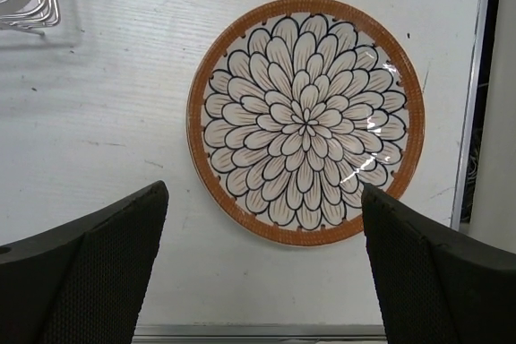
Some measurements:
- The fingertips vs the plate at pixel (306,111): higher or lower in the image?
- The fingertips are lower in the image.
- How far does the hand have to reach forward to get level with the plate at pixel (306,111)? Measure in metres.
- Approximately 0.145 m.
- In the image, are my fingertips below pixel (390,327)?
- No.
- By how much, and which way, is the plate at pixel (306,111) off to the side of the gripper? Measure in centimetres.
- Roughly 3.1 cm to the right.
